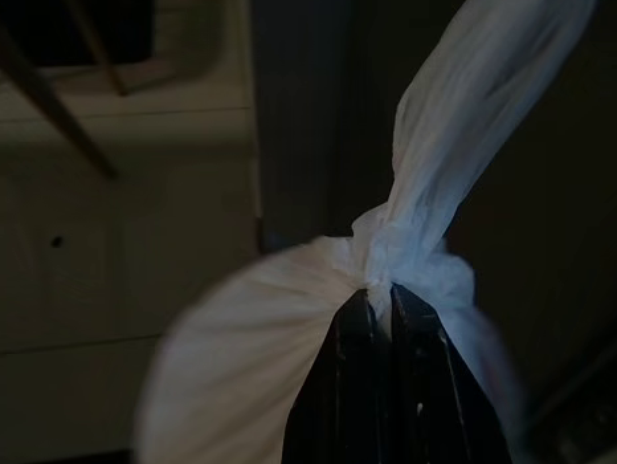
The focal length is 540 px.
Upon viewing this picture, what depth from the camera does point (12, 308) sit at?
89.9cm

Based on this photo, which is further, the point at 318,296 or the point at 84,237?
the point at 84,237

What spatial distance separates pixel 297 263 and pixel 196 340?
32 mm

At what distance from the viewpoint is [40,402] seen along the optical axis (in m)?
0.83

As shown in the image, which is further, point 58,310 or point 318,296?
point 58,310

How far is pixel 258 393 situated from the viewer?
12.5 centimetres

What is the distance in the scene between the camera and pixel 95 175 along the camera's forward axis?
107.9cm

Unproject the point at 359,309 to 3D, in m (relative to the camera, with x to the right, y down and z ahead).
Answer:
(0.009, 0.014, 0.095)

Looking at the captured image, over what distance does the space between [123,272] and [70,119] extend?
282 millimetres

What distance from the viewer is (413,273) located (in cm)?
11.3

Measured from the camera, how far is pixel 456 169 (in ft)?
0.34

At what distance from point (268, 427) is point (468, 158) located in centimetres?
7.3

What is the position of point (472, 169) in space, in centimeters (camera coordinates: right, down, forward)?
(3.3, -1.3, 10.6)

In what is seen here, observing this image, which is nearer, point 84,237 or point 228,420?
point 228,420

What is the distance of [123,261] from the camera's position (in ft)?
3.08

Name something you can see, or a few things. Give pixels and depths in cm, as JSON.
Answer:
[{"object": "knotted white plastic bag", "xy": [240, 381], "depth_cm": 12.8}]

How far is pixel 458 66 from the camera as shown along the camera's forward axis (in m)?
0.10

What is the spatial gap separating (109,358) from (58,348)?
8.3 centimetres
